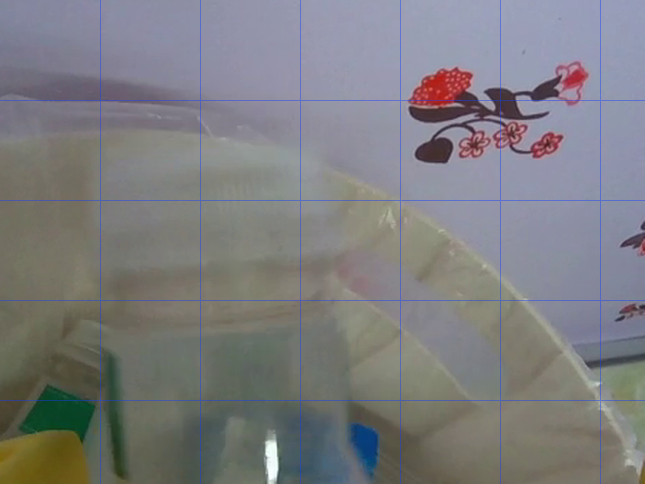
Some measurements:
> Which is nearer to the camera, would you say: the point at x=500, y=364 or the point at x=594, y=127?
the point at x=500, y=364
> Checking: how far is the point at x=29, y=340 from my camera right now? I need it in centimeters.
23.5 cm
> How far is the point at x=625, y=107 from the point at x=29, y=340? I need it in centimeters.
34.3 cm
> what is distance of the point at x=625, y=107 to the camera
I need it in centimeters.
33.2 cm
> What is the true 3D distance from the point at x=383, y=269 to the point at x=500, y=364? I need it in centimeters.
5.9 cm
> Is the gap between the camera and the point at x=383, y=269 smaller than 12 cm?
nope
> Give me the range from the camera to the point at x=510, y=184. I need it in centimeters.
36.3 cm
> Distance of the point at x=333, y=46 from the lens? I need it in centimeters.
24.9 cm
